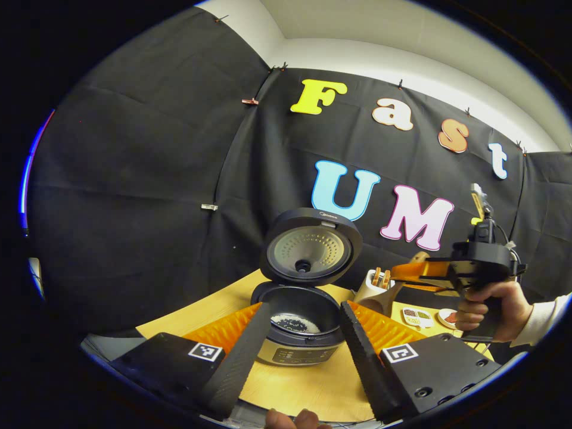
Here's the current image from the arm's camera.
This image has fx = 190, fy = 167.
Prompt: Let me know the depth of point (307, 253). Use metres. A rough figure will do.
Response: 0.47

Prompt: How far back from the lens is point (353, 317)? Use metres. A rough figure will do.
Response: 0.11

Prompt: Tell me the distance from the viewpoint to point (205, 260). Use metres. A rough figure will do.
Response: 1.07

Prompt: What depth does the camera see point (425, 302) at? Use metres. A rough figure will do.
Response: 0.76

